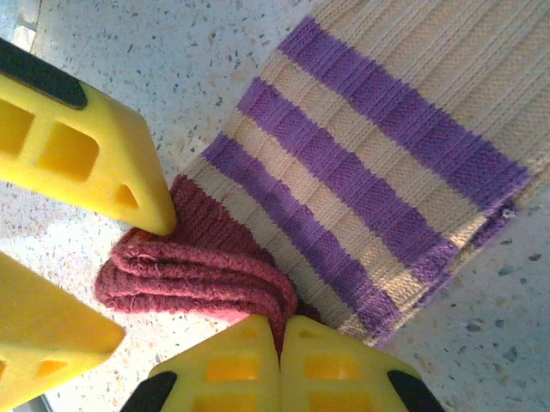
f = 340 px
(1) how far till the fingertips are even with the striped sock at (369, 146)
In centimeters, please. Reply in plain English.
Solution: The approach-axis offset between the TCP and the striped sock at (369, 146) is 2.2 cm.
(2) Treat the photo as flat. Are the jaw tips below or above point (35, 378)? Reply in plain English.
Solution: The jaw tips appear above point (35, 378) in the photo.
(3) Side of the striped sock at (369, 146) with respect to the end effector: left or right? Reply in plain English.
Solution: To grasp the striped sock at (369, 146), the jaws have to slide right.
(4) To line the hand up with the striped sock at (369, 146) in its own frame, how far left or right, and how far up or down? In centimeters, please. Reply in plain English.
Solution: The sideways and vertical offset from the gripper's axis to the striped sock at (369, 146) is 2.4 cm right and 4.7 cm up.
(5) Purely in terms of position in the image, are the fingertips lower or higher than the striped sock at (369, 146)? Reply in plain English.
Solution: In the image, the fingertips appear lower than the striped sock at (369, 146).
